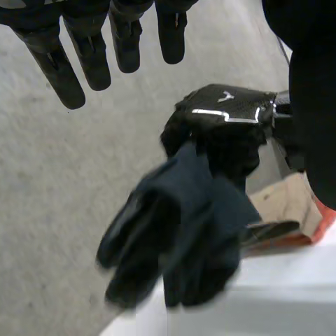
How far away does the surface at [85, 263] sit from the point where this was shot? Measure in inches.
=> I'd estimate 25.9 in.
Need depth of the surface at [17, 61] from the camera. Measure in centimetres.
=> About 68.4 cm.
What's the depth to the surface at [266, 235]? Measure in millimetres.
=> Roughly 564 mm from the viewpoint.
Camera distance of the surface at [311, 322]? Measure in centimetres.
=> It's about 37.5 cm away.
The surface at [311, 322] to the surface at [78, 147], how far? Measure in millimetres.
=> About 629 mm, straight-line.
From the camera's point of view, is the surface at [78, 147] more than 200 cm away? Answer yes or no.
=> No
